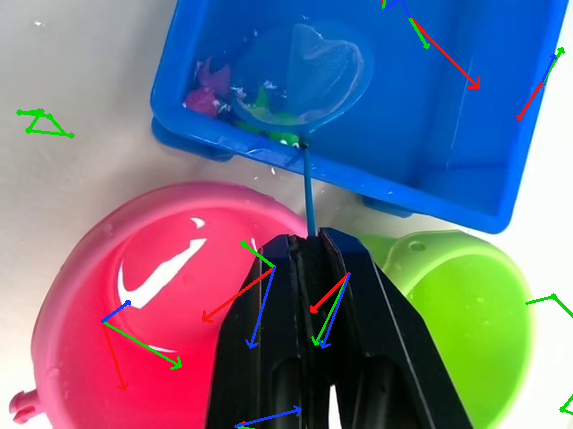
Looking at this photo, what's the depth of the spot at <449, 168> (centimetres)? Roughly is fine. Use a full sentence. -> The distance between the lens and the spot at <449, 168> is 22 centimeters.
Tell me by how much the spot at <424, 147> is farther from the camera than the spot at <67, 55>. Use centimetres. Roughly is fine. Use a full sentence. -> Along the optical axis, the spot at <424, 147> lies beyond the spot at <67, 55> by 7 centimeters.
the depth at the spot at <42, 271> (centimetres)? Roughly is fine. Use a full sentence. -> From where the picture was taken, the spot at <42, 271> is about 17 centimeters away.
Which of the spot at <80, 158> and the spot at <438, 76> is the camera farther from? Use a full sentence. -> When the spot at <80, 158> and the spot at <438, 76> are compared by camera distance, the farther is the spot at <438, 76>.
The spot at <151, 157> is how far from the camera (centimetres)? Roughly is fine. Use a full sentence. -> The spot at <151, 157> sits 18 centimeters from the camera.
